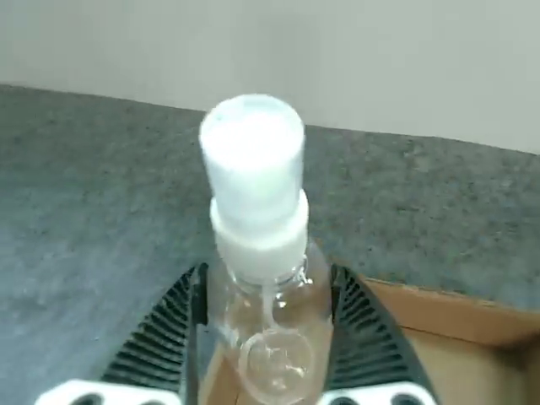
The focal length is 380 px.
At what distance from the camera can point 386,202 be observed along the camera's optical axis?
0.873ft

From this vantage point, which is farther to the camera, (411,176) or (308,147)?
(308,147)

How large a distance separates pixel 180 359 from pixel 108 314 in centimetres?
18.4

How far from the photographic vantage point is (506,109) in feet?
0.839

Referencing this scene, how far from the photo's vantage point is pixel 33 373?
0.744 feet

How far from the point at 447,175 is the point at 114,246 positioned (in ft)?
0.801

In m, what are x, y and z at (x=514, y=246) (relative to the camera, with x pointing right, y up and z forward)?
(0.144, -0.027, 0.235)

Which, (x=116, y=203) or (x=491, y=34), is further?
(x=116, y=203)

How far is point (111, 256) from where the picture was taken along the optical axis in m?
0.270

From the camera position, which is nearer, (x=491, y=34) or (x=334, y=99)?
(x=491, y=34)

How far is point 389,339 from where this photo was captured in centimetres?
9.1

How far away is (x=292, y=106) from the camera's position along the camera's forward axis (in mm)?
316

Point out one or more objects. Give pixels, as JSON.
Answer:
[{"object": "bottle", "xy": [270, 338]}]

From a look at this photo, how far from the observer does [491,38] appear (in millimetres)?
222

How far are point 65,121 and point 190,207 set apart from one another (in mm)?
184

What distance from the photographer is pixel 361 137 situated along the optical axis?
307 millimetres

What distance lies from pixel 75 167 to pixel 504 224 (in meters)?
0.335

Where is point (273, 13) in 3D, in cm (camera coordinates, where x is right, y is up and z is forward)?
(-0.4, 12.7, 25.6)
